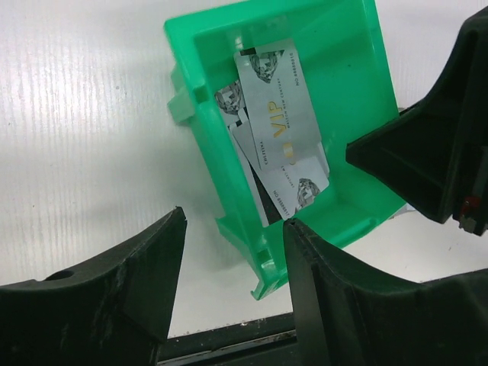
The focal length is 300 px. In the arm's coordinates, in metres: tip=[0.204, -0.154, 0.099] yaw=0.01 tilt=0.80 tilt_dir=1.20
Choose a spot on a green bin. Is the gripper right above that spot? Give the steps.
Green bin: at (336, 33)
Where the gripper would land: (197, 195)
Offset right in the picture ≈ 0.084 m
Offset up in the picture ≈ 0.111 m
Picture right, in the arm's axes = (cos(yaw), sin(yaw)) = (cos(0.01), sin(0.01)) = (1.000, 0.010)
Picture up, in the arm's axes = (-sin(yaw), cos(yaw)) = (-0.010, 1.000)
Move = offset right × picture right + offset up × picture up = 0.084 × (1.000, 0.010) + 0.111 × (-0.010, 1.000) = (0.083, 0.112) m
Target = tip + move = (0.204, -0.154) + (0.083, 0.112) = (0.287, -0.042) m
Length of the move = √(0.083² + 0.112²) = 0.139 m
Lined up (within 0.02 m)? 0.139 ≥ 0.02, so no
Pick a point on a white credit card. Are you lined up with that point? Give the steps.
White credit card: at (280, 110)
Where the gripper would land: (197, 195)
Offset right in the picture ≈ 0.064 m
Offset up in the picture ≈ 0.064 m
Picture right, in the arm's axes = (cos(yaw), sin(yaw)) = (cos(0.01), sin(0.01)) = (1.000, 0.010)
Picture up, in the arm's axes = (-sin(yaw), cos(yaw)) = (-0.010, 1.000)
Move = offset right × picture right + offset up × picture up = 0.064 × (1.000, 0.010) + 0.064 × (-0.010, 1.000) = (0.063, 0.065) m
Target = tip + move = (0.204, -0.154) + (0.063, 0.065) = (0.267, -0.089) m
Length of the move = √(0.063² + 0.065²) = 0.091 m
Lined up (within 0.02 m)? 0.091 ≥ 0.02, so no
